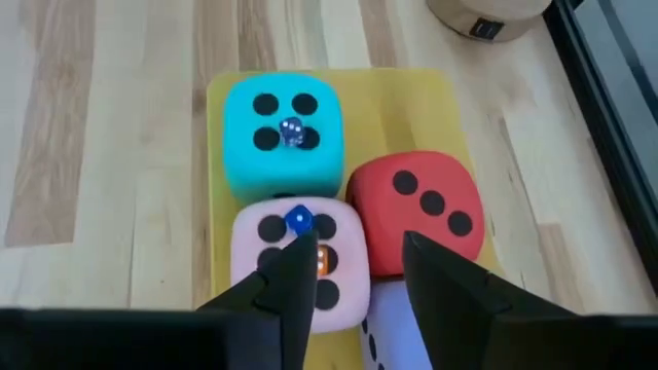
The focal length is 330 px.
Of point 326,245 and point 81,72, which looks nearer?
point 326,245

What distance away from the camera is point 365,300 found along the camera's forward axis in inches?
7.70

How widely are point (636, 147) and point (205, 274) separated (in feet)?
1.382

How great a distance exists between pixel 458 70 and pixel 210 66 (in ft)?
0.834

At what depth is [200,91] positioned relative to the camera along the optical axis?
311 millimetres

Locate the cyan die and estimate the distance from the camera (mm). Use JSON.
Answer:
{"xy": [283, 136], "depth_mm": 206}

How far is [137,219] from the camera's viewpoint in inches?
10.53

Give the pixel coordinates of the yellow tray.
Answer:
(222, 93)

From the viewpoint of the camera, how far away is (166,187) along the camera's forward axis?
0.913 feet

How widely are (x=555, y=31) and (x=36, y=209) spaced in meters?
0.544

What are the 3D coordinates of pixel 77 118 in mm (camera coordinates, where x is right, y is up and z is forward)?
(-219, 59, 287)

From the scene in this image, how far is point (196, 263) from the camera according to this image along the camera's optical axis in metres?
0.263

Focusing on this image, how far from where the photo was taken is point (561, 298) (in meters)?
0.293

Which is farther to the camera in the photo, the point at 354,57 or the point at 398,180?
the point at 354,57

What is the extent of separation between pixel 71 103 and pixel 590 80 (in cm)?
50.8

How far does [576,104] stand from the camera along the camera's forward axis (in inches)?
14.39

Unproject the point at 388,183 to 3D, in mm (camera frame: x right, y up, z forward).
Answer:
(36, 3, 217)

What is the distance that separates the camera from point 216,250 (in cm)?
26.7

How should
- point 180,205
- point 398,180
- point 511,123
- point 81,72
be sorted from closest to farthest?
1. point 398,180
2. point 180,205
3. point 81,72
4. point 511,123
